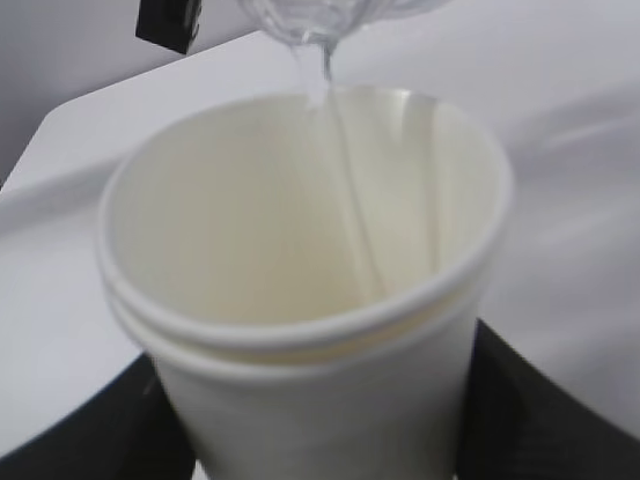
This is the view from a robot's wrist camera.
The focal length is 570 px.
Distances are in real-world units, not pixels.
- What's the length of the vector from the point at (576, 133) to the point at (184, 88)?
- About 42.7 cm apart.
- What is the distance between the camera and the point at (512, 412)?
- Estimated at 8.6 cm.
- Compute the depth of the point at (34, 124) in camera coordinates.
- Looks like 71.4 cm.
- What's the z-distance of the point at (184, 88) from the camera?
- The depth is 60.7 cm.
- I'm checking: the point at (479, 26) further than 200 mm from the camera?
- yes
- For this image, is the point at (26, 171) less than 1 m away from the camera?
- yes
